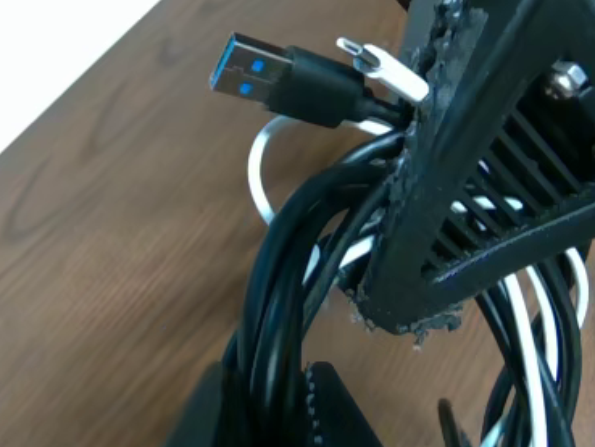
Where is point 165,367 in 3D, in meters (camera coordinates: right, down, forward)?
(-0.091, 0.098, 0.357)

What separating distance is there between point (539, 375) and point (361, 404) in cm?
19.4

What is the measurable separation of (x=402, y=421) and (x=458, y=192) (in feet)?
0.765

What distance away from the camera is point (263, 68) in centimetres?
10.3

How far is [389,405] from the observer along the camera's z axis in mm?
314

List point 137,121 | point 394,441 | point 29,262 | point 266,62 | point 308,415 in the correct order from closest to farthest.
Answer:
1. point 308,415
2. point 266,62
3. point 394,441
4. point 29,262
5. point 137,121

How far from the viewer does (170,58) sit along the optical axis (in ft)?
1.840

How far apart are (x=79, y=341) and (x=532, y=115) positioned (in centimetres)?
36.3

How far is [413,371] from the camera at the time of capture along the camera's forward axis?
322 mm

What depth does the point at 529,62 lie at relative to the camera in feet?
0.321

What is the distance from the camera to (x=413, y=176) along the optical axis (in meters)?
0.108

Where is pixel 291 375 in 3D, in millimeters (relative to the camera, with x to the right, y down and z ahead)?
(-1, 27, 94)

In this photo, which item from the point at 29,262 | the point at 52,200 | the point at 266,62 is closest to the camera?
the point at 266,62

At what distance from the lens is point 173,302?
38.6cm

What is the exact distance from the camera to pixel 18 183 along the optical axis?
49.7 centimetres

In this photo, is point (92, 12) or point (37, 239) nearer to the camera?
point (37, 239)

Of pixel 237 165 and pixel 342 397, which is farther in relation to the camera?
pixel 237 165

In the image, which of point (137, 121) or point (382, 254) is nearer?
point (382, 254)

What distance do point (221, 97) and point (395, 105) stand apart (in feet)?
1.351

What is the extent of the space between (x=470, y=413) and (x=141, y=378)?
0.211 meters

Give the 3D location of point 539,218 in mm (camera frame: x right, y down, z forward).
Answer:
(52, -1, 116)

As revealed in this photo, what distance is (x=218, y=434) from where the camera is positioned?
68mm

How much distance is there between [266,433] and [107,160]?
1.463 feet
